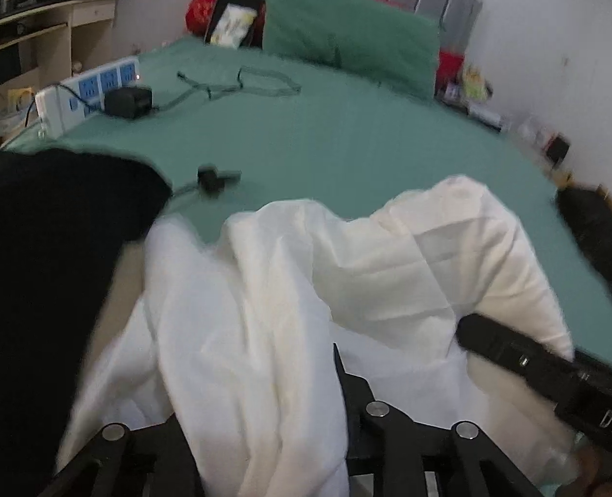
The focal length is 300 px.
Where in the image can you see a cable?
(214, 179)

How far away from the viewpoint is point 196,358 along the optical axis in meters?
0.07

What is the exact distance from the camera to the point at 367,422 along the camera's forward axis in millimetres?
70

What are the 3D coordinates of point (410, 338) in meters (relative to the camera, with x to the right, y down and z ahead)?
(0.046, 0.038, 0.121)

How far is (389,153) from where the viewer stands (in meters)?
0.43

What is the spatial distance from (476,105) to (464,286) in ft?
4.35

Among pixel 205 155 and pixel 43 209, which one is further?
pixel 205 155

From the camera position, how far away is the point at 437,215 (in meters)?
0.13

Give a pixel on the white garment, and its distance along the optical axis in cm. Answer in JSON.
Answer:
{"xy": [292, 325], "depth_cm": 8.4}

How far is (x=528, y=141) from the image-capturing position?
66.03 inches

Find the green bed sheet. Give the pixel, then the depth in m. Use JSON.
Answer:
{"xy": [365, 150], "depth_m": 0.412}

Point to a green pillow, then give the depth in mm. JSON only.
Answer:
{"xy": [345, 29], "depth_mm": 801}

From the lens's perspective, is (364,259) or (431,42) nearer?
(364,259)

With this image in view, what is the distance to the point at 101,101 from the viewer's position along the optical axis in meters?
0.31

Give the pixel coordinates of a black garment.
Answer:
(15, 257)

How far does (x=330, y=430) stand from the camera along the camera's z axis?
63 millimetres

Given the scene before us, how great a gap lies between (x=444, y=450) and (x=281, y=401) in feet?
0.15

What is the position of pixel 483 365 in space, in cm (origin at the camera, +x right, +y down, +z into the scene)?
(8.6, 5.3, 11.7)

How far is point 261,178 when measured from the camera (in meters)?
0.29

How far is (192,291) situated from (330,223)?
0.236 feet

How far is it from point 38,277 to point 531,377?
0.19 meters

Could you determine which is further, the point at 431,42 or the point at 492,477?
the point at 431,42

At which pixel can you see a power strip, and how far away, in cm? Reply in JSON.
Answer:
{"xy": [88, 92], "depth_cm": 28.4}
